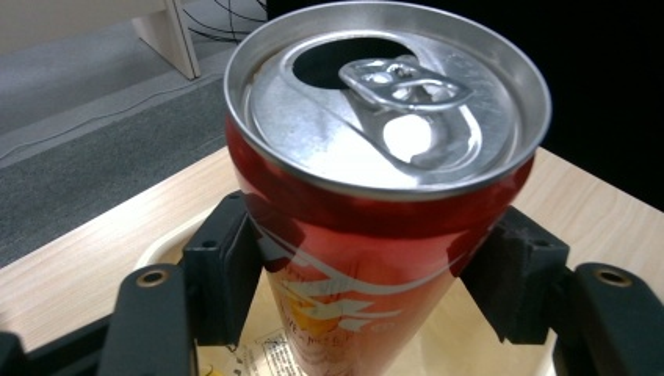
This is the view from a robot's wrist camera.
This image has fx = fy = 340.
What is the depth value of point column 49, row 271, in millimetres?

The depth is 305 mm.

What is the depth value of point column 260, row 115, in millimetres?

The depth is 70 mm.

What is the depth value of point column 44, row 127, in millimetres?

The depth is 1378 mm.

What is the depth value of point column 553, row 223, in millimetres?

The depth is 364 mm.

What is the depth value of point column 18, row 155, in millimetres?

The depth is 1269 mm.

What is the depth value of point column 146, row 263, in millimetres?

The depth is 149 mm.

